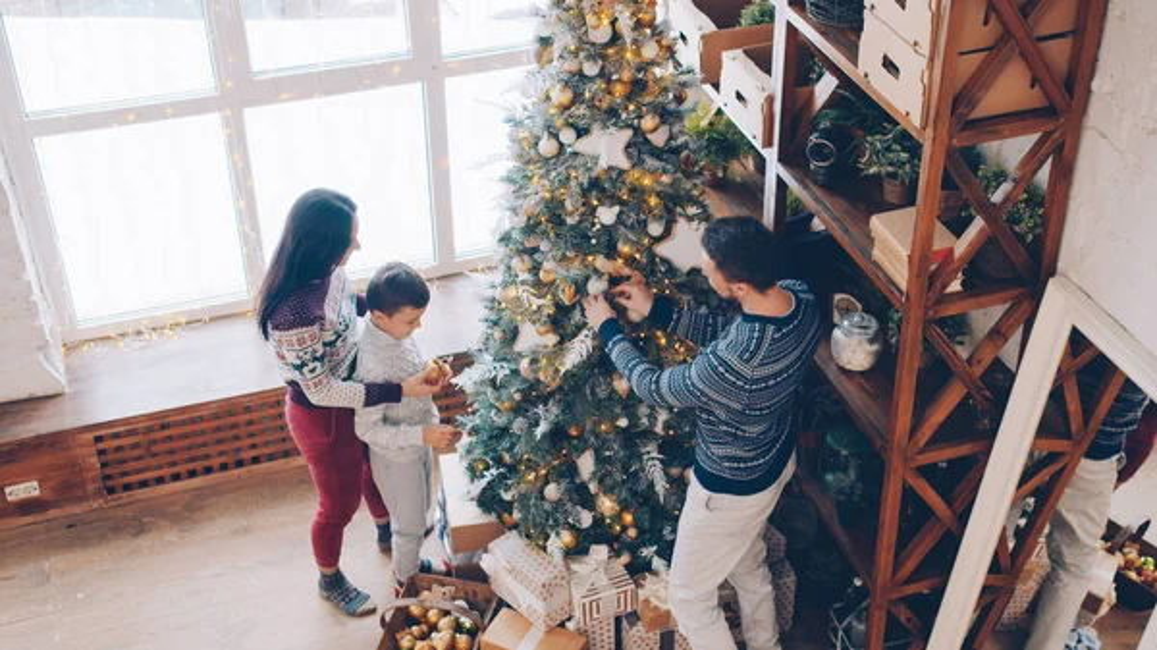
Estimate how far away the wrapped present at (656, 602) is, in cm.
365.8
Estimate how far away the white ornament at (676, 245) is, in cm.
387.9
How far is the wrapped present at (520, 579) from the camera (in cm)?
366.6
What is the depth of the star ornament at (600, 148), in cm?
321.3
